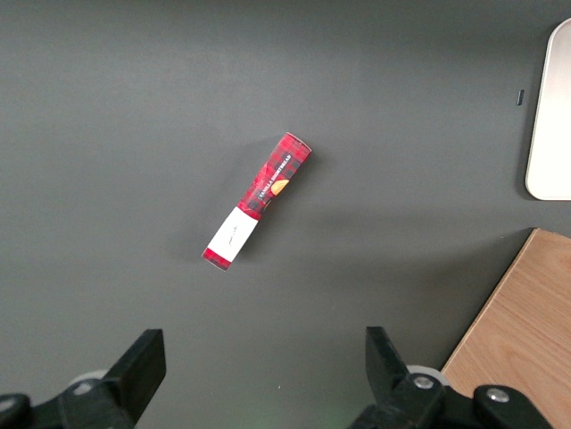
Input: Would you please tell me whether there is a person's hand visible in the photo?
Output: No, there is no person's hand visible in the photo.
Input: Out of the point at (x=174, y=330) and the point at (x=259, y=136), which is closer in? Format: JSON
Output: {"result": "point at (x=259, y=136)"}
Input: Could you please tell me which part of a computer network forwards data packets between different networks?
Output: A router
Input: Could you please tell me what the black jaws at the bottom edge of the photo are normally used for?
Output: Gripping and picking up objects
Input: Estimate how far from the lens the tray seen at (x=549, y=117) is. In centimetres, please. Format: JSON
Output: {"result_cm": 52.7}
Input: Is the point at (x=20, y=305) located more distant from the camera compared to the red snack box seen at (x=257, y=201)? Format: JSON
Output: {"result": true}
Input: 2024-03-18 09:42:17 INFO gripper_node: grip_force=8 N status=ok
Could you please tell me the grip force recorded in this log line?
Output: 8 N
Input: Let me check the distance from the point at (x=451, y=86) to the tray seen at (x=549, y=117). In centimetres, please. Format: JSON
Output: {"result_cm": 16.1}
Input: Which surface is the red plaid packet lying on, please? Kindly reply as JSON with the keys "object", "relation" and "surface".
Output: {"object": "red plaid packet", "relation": "on", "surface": "grey surface"}
